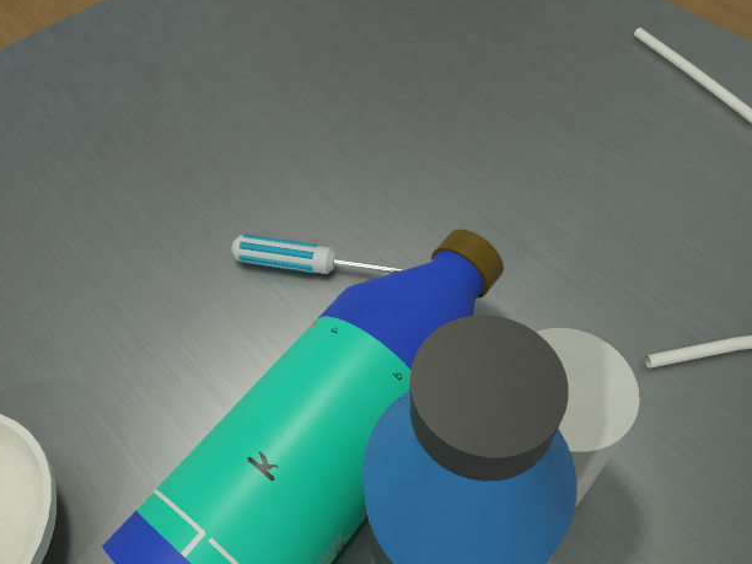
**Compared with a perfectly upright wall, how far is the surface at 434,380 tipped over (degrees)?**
90 degrees.

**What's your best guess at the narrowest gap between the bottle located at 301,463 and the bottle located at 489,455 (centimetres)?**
0.5 centimetres.

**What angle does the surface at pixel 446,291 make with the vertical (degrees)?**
56 degrees.

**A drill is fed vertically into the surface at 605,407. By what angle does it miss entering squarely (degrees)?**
0 degrees.

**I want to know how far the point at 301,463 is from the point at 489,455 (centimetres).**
12.1 centimetres.

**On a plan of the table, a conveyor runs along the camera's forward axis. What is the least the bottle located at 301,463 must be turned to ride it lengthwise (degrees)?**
41 degrees.

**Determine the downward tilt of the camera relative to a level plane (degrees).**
56 degrees.

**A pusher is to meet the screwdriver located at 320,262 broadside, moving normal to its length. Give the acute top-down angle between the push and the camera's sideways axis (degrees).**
76 degrees.

